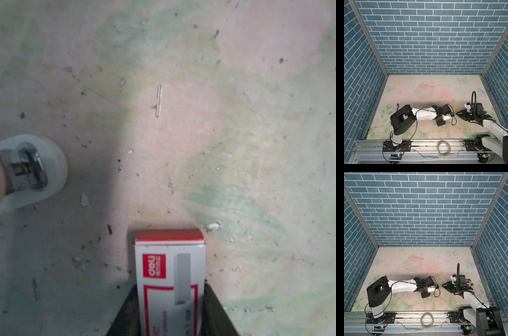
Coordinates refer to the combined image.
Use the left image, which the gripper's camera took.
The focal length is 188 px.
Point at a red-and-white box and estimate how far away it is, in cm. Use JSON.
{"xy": [170, 253], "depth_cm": 7.9}
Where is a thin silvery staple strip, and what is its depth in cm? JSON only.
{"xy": [159, 101], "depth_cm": 8.3}
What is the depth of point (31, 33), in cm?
8.0
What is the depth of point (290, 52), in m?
0.08
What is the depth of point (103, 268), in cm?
9.7
